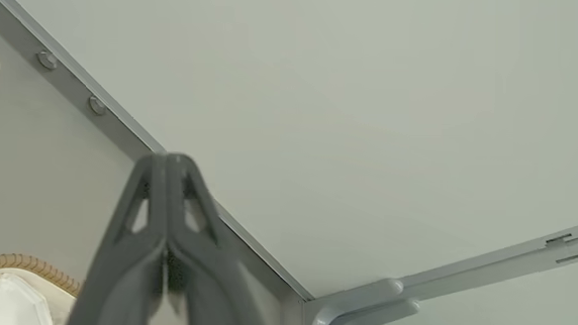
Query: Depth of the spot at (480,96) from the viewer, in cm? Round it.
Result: Estimated at 69 centimeters.
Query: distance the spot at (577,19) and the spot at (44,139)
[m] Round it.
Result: Estimated: 0.65 meters.
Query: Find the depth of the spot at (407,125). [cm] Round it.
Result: Roughly 72 centimeters from the viewpoint.
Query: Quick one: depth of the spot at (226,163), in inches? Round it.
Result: Maybe 30 inches.
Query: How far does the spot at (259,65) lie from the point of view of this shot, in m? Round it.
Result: The camera is 0.65 meters from the spot at (259,65).
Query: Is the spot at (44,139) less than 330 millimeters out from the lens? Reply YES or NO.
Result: NO
